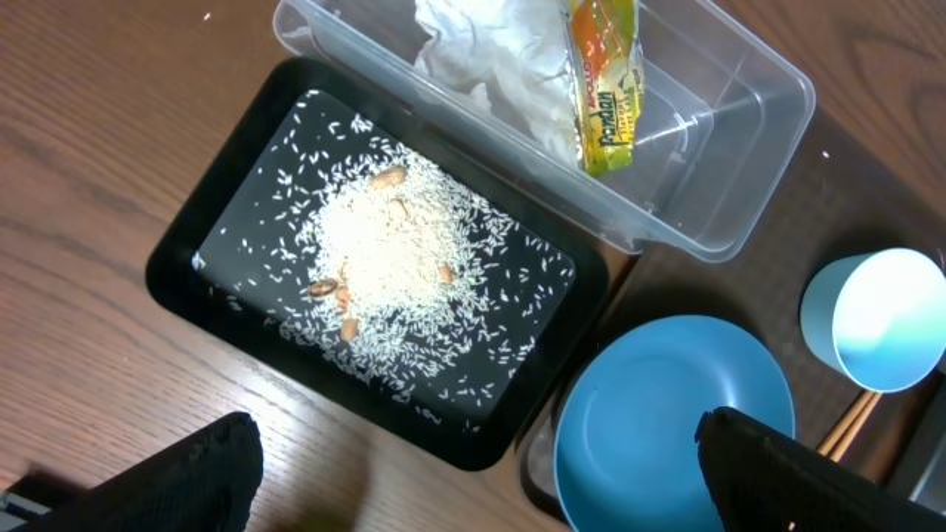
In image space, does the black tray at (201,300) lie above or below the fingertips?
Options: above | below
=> above
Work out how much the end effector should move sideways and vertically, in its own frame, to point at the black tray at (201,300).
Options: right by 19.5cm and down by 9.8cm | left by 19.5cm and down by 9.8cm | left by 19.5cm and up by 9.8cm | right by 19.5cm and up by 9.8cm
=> left by 19.5cm and down by 9.8cm
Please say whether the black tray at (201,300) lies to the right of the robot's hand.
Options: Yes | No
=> No
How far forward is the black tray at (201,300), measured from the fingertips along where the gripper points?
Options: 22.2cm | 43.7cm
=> 22.2cm
